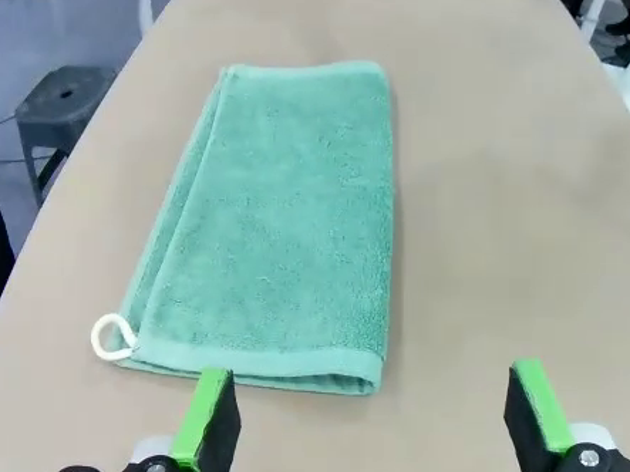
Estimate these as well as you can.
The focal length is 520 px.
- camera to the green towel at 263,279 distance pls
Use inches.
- The green towel at 263,279 sits about 14.1in away.
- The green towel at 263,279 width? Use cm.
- Around 18.5cm across.
